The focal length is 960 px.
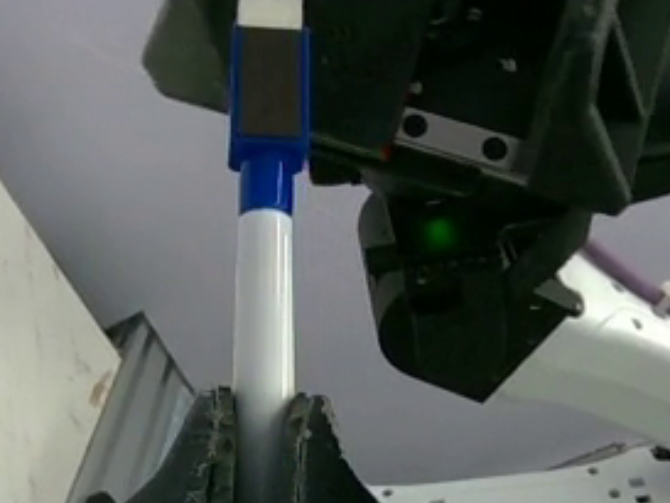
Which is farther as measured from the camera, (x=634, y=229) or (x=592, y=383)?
(x=634, y=229)

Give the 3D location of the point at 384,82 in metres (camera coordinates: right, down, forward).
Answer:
(0.012, -0.040, 0.225)

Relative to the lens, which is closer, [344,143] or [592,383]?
[344,143]

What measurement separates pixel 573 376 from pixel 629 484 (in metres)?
0.11

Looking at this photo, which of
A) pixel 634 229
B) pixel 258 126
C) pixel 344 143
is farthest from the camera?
pixel 634 229

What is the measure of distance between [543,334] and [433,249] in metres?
0.06

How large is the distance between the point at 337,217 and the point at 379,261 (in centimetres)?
38.2

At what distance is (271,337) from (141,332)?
63.4cm

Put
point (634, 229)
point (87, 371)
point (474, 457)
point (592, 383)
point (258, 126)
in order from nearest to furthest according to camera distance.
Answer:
1. point (258, 126)
2. point (592, 383)
3. point (87, 371)
4. point (634, 229)
5. point (474, 457)

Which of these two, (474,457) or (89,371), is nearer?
(89,371)

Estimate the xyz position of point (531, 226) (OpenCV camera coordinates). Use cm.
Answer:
(6.8, -0.9, 33.4)

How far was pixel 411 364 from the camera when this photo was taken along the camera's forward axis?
0.34 meters

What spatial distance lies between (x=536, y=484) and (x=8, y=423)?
1.003 feet

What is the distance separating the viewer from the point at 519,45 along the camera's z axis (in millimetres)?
236

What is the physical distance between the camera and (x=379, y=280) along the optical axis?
35.0 centimetres

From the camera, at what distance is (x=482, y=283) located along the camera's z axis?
326 mm

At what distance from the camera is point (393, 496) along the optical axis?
49.3cm

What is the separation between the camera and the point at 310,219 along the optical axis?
0.73 metres

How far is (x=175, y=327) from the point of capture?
774mm

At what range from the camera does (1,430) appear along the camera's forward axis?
0.55 metres

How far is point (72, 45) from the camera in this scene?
2.216 ft

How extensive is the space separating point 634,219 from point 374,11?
531mm

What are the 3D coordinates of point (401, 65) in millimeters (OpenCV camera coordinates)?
(16, -44, 226)
